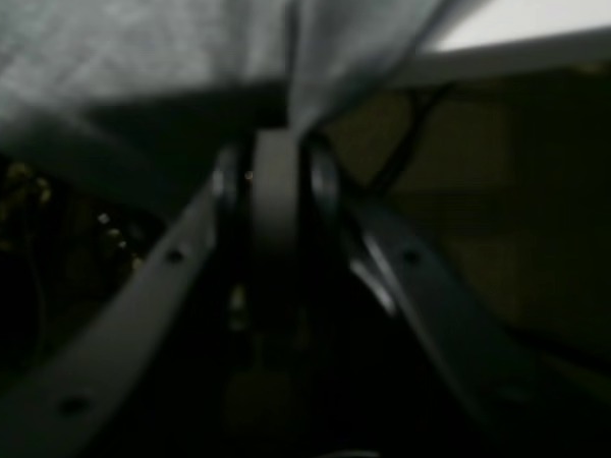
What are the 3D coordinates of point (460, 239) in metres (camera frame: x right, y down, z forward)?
(0.231, 0.015, 0.842)

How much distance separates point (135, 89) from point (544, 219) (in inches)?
31.43

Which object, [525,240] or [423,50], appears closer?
[423,50]

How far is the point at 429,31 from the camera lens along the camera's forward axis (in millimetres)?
103

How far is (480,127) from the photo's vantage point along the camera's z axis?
0.897 metres

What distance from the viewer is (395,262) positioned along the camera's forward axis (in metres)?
0.080

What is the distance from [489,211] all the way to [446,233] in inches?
2.79

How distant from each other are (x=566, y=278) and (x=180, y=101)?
30.63 inches

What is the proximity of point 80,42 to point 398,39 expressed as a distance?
76 millimetres

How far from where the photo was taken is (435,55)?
101mm

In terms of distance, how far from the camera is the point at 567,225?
0.804 m

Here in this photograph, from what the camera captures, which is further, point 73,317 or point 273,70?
point 73,317

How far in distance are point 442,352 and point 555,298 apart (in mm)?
787

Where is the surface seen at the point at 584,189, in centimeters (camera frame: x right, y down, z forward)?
(40.0, -5.7, 81.5)

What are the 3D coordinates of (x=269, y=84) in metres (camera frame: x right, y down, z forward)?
(-0.007, -0.028, 0.107)

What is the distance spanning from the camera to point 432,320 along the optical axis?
0.070 meters

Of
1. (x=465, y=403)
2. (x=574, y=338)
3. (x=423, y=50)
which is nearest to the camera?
(x=465, y=403)

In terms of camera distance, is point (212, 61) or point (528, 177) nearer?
point (212, 61)

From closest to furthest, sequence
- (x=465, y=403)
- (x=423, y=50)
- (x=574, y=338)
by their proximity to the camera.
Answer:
1. (x=465, y=403)
2. (x=423, y=50)
3. (x=574, y=338)

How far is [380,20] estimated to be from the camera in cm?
10.5

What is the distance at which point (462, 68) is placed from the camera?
3.99 inches

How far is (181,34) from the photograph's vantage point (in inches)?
4.60
